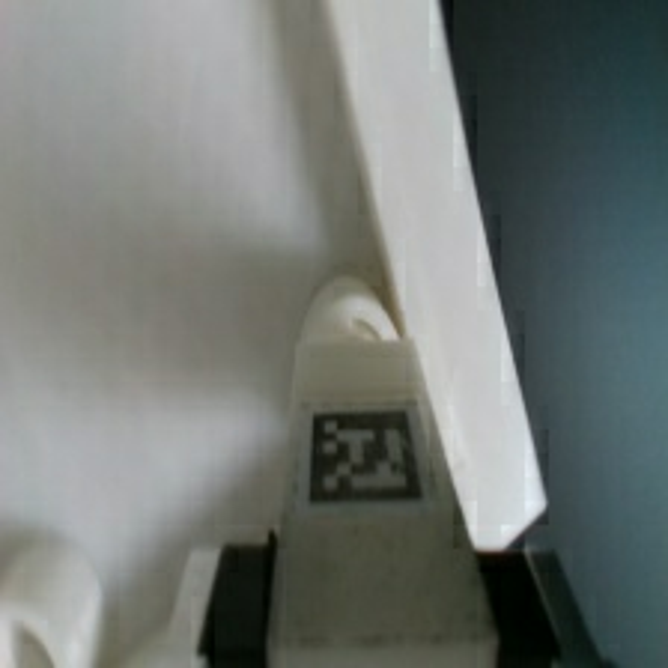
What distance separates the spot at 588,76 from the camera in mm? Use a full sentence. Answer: The depth of the spot at 588,76 is 162 mm.
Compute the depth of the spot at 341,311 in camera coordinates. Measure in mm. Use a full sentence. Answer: The spot at 341,311 is at a depth of 139 mm.
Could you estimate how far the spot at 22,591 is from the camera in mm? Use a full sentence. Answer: The photo places the spot at 22,591 at a depth of 149 mm.
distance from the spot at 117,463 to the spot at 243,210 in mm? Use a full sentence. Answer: A straight line from the spot at 117,463 to the spot at 243,210 would be 64 mm long.
